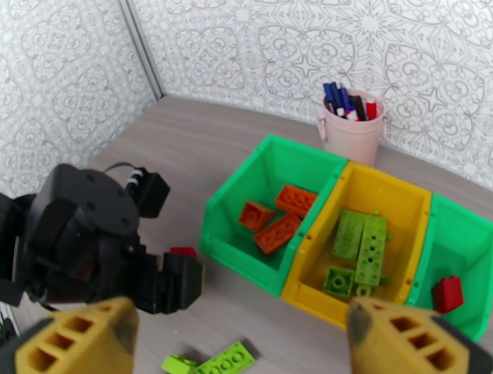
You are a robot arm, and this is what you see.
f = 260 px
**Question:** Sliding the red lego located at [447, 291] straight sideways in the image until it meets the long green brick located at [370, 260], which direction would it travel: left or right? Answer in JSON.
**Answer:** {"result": "left"}

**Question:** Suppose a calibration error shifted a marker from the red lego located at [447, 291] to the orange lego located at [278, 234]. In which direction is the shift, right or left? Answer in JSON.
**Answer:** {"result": "left"}

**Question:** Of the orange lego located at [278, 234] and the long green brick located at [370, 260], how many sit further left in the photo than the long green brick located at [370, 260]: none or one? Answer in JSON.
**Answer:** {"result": "one"}

